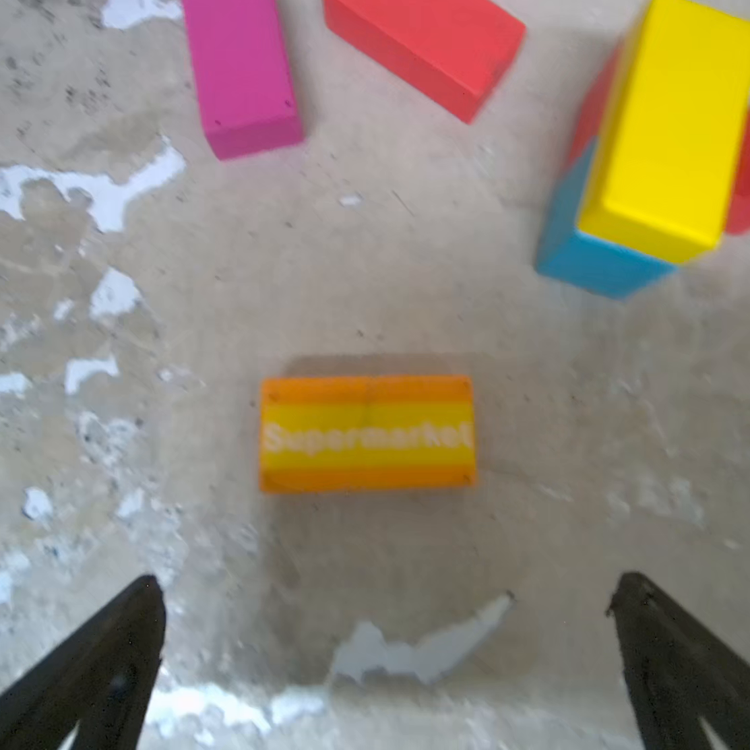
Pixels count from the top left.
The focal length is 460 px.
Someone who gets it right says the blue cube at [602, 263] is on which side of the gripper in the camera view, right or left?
right
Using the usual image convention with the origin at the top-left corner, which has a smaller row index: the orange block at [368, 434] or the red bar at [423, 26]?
the red bar
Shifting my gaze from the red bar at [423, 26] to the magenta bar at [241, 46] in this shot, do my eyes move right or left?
left
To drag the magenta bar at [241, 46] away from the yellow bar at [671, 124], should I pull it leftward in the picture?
yes
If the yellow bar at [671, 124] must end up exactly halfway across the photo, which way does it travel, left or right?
left
